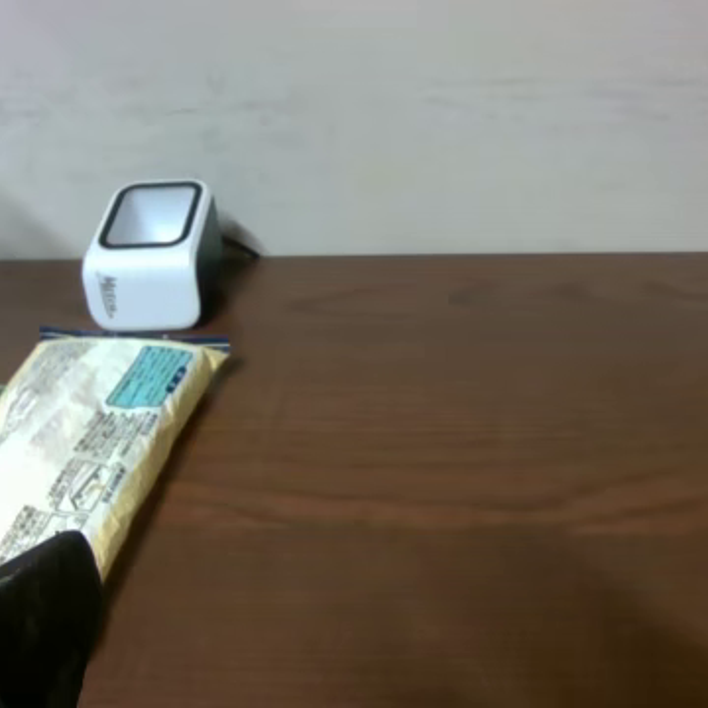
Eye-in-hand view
how far is the long packet located at column 56, row 472 off the gripper centerline, left or right? Answer in a sentence.
Answer: It's 18.0 centimeters left.
